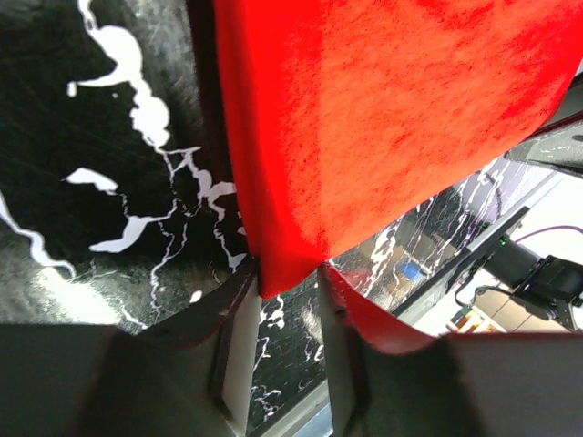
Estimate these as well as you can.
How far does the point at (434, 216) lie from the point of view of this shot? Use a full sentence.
Relative to the camera, the point at (434, 216) sits at a depth of 0.282 meters.
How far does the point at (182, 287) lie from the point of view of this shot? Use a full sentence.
Relative to the camera, the point at (182, 287) sits at a depth of 0.128 meters.
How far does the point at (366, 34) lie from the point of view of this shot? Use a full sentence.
Relative to the camera, the point at (366, 34) sits at a depth of 0.100 meters.
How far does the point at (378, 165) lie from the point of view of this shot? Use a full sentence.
Relative to the camera, the point at (378, 165) sits at a depth of 0.136 meters.
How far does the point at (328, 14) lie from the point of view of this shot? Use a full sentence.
Relative to the camera, the point at (328, 14) sits at a depth of 0.088 meters.
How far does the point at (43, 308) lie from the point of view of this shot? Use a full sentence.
Relative to the camera, the point at (43, 308) sits at a depth of 0.094 meters.
